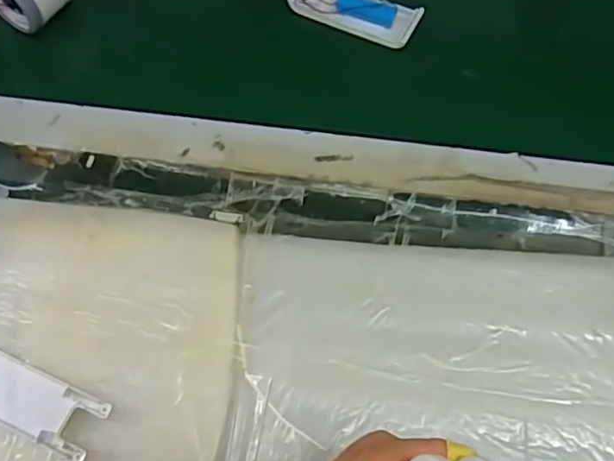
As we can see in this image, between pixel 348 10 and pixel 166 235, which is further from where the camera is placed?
pixel 348 10

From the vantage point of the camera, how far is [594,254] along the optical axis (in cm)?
39.8

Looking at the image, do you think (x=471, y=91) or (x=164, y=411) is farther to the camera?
(x=471, y=91)

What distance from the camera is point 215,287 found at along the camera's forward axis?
1.260 ft

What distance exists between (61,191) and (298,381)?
0.737 ft

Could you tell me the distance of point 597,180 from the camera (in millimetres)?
426

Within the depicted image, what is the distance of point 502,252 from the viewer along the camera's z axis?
40.0 centimetres

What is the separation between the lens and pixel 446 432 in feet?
1.141

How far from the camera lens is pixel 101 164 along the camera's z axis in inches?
17.21

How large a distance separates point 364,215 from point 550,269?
0.424ft

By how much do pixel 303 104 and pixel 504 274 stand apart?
572 mm

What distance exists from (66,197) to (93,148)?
0.144 feet

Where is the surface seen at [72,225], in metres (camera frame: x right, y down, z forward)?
(-0.162, -0.002, 0.399)

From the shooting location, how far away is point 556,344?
1.205ft

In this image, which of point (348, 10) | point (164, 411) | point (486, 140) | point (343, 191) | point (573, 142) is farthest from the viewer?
point (486, 140)

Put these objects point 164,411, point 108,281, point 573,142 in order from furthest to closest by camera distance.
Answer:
point 573,142
point 108,281
point 164,411

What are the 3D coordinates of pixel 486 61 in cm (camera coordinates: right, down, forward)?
(24.5, -22.6, 83.6)

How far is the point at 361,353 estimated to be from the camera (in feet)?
1.212

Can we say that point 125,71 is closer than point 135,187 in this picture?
No

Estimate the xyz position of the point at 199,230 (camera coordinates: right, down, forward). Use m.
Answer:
(-0.075, 0.001, 0.405)

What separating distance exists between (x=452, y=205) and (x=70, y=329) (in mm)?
272

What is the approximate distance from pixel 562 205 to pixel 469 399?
0.501 ft

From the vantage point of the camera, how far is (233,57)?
2.879 feet
